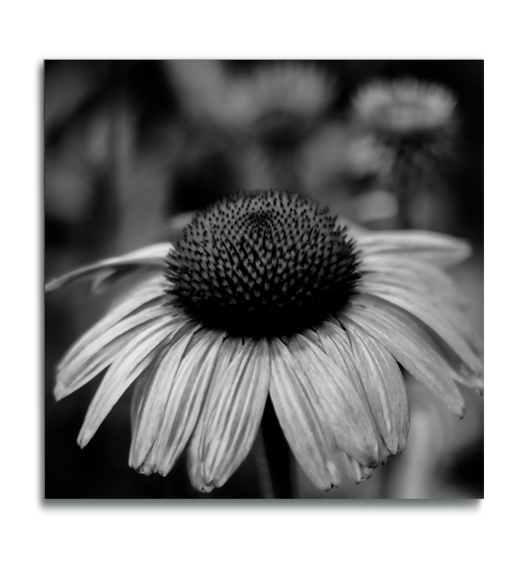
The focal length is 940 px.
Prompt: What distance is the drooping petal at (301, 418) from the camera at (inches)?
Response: ~6.6 inches.

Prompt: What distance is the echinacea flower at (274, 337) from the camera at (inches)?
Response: ~6.9 inches.

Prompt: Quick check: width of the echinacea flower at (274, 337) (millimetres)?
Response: ~77 millimetres.

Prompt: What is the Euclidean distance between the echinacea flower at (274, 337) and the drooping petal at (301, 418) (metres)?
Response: ~0.017 metres.

